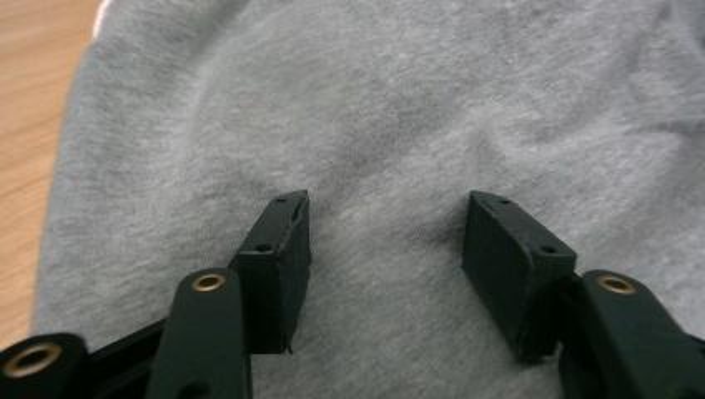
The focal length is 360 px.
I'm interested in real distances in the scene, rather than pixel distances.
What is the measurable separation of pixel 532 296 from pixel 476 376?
23 millimetres

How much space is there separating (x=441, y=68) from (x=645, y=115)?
0.245ft

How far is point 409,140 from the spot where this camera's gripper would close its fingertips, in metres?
0.029

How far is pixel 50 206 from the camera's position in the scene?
0.099 meters

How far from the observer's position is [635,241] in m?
0.095

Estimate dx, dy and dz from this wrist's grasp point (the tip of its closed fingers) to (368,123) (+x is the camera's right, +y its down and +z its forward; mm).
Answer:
(-5, -32, 9)

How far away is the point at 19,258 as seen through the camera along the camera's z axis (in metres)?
0.109

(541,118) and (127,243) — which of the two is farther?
(541,118)

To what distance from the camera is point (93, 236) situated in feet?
0.317

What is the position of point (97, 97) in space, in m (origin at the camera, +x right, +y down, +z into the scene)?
(-0.088, -0.035, 0.124)

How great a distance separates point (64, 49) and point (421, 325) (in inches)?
8.15

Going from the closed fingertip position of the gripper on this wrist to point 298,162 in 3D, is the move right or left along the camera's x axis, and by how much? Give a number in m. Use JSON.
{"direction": "left", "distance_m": 0.027}

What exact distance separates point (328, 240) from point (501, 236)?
0.044 meters

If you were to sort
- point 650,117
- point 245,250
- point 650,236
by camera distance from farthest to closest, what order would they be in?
1. point 650,117
2. point 650,236
3. point 245,250

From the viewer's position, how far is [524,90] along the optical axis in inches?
5.50

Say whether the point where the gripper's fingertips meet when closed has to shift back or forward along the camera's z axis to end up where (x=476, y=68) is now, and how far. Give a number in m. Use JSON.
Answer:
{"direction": "forward", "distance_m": 0.035}

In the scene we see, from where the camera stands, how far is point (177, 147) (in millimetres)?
120

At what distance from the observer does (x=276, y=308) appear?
72mm

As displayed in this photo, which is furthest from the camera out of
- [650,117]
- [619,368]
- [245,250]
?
[650,117]

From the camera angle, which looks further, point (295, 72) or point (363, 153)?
point (295, 72)

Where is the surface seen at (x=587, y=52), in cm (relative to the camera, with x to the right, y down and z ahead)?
(10.2, -6.3, 15.4)

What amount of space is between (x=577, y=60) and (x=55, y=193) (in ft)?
0.638

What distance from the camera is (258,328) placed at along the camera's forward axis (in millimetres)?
73

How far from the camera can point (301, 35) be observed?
0.521 ft

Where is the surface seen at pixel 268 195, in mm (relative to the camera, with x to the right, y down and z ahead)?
(-23, -1, 103)

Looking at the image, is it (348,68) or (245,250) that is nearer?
(245,250)

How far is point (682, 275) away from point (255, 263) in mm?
103
